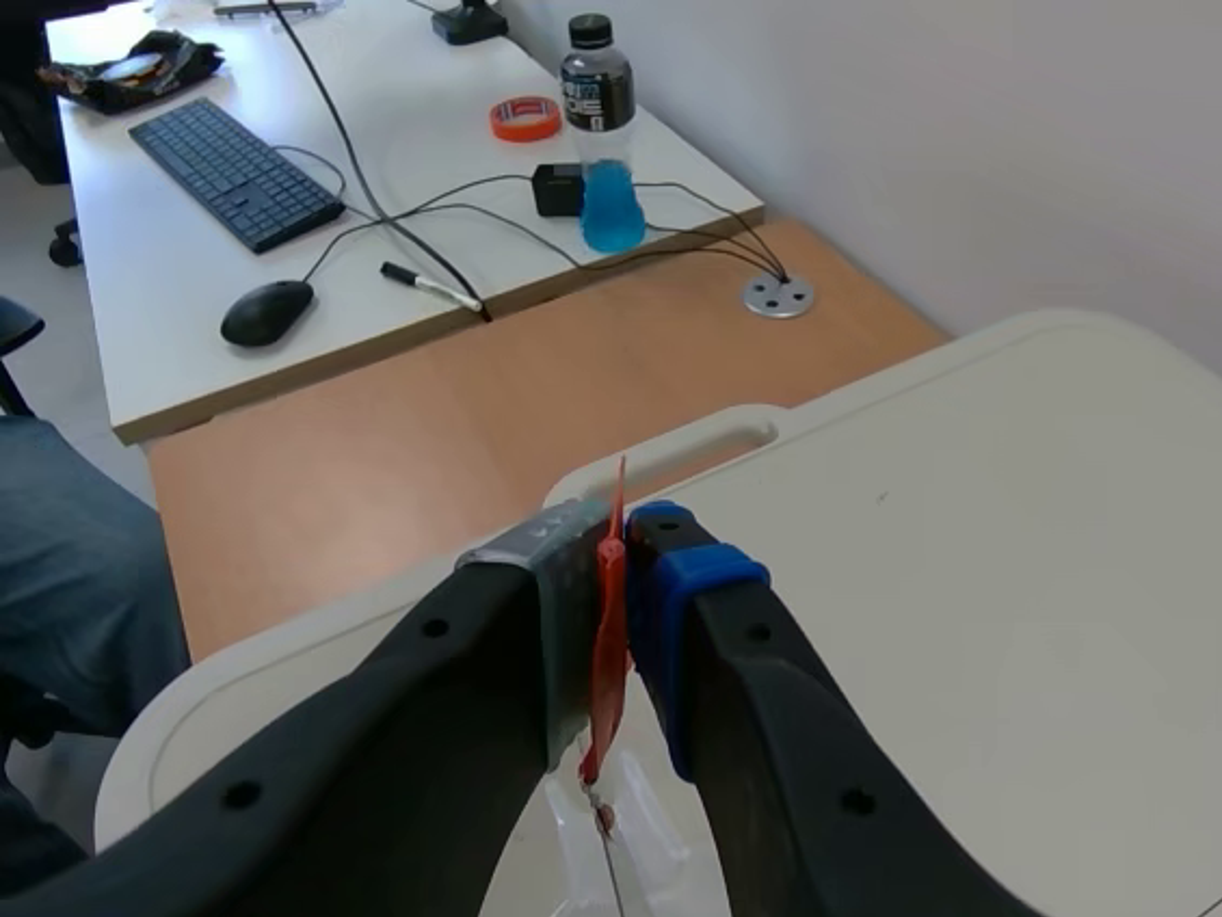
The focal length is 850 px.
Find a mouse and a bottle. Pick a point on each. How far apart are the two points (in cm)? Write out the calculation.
Mouse: at (267, 314), depth ≈ 83.3 cm
Bottle: at (600, 130), depth ≈ 83.2 cm
Gap across the image ≈ 37.7 cm
Depth gap = 83.3 - 83.2 = 0.1 cm
Straight-line distance = √(gap across the image² + depth gap²) = √(37.7² + 0.1²) = 37.7 cm
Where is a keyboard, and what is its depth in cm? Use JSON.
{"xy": [234, 171], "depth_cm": 104.2}
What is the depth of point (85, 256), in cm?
95.4
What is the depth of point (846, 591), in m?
0.366
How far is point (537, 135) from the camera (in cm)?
110.5
